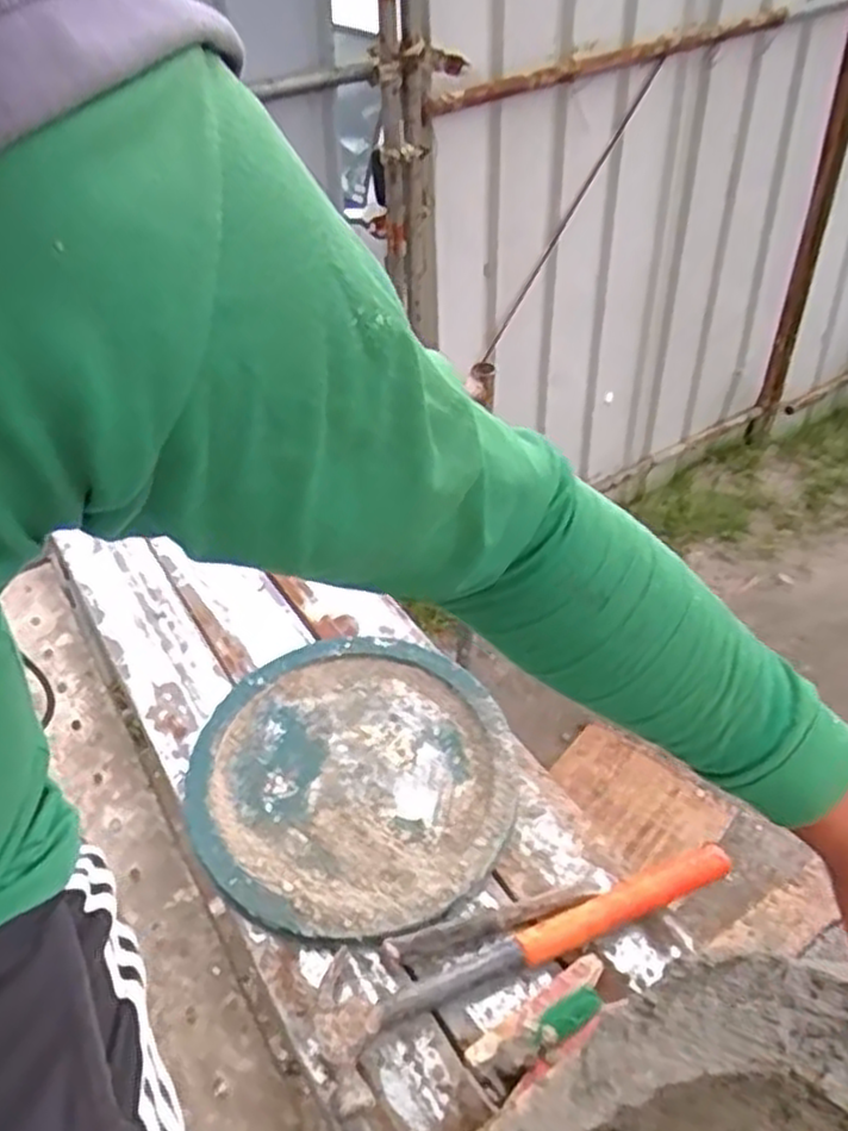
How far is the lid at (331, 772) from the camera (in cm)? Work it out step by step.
Endpoints: (185, 784), (519, 784)
Real size ≈ 31.0 cm
Size in the image = 519 - 185 = 334 px
Focal length ≈ 830 px
Distance = focal length × real size / size in the image = 830 × 31.0 / 334 = 77.0 cm
